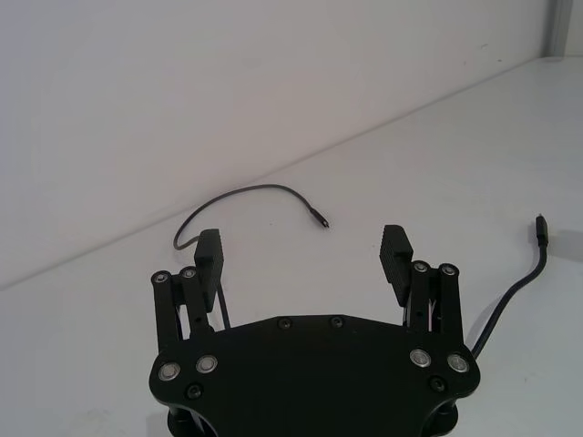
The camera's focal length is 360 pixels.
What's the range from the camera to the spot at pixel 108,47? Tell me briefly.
39.6cm, roughly.
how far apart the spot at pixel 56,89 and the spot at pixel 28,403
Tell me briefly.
Just about 31.8cm.
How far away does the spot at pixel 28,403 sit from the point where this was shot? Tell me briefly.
I'd say 33.8cm.
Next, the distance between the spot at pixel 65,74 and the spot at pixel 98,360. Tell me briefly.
Straight line: 30.7cm.
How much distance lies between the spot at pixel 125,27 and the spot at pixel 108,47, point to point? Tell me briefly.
I'd say 2.9cm.
